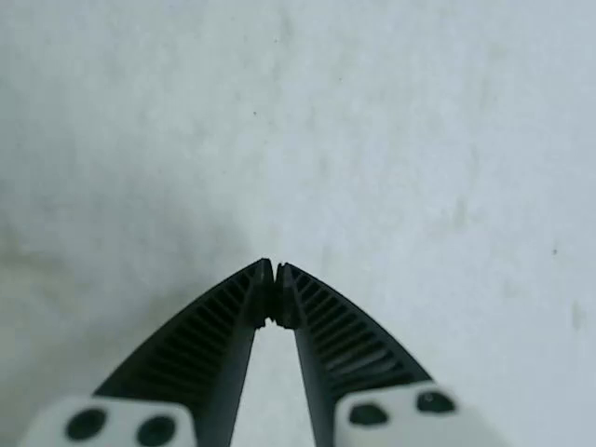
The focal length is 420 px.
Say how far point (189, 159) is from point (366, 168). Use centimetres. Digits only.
7.2
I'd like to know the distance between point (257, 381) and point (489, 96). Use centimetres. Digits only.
16.7
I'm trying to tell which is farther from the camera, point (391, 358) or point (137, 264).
point (137, 264)
